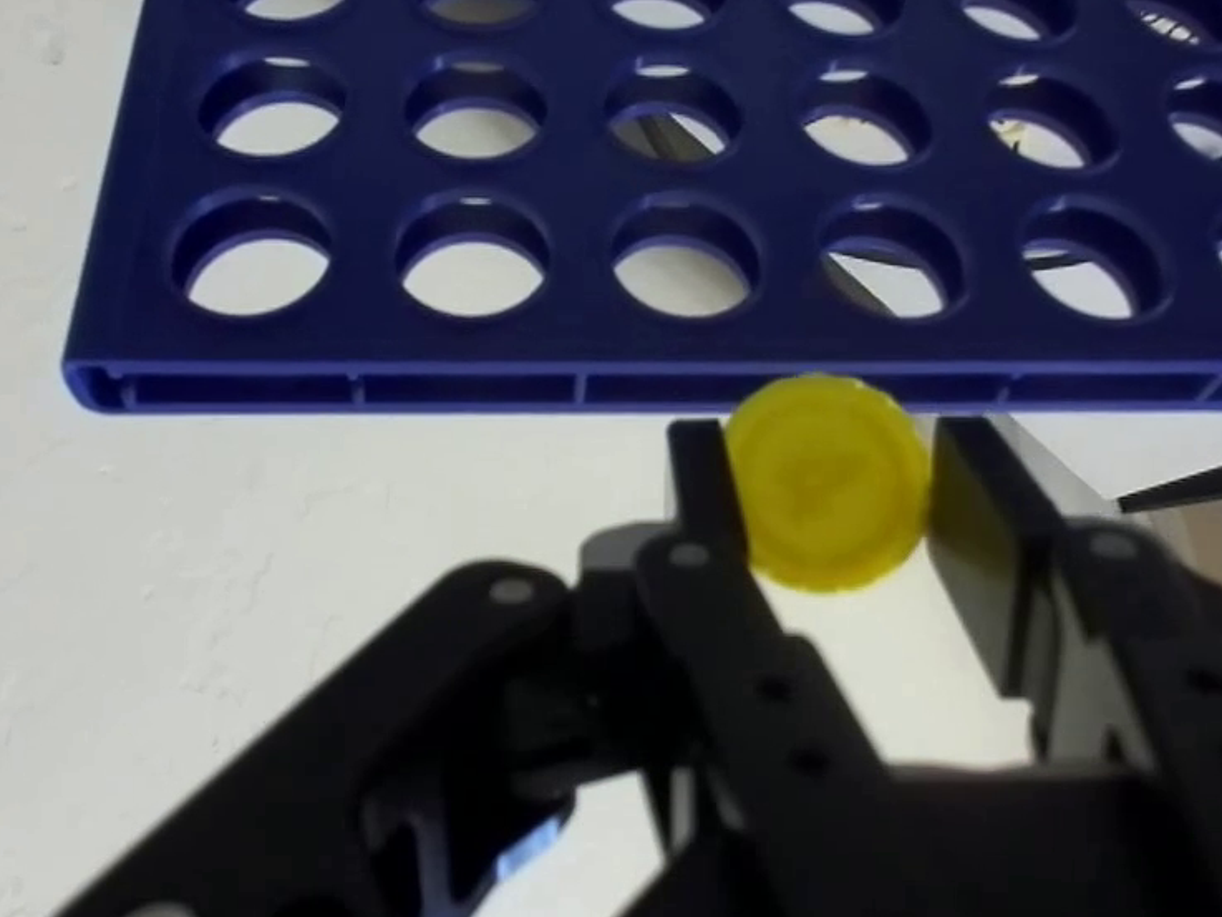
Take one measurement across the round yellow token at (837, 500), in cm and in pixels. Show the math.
Real span ≈ 2.9 cm
Opposite edges: (812, 375), (855, 588)
Span in the image = √((855 − 812)² + (588 − 375)²) = 217 px
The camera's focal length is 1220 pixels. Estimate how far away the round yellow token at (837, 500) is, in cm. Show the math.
Depth = focal length × real span ÷ span in the image = 1220 × 2.9 ÷ 217 = 16.3 cm
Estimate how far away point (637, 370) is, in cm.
18.1
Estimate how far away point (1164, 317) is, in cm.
18.9
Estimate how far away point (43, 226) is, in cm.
30.4
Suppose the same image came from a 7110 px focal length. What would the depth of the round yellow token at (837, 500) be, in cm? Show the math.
Depth = focal length × real span ÷ span in the image = 7110 × 2.9 ÷ 217 = 95.0 cm
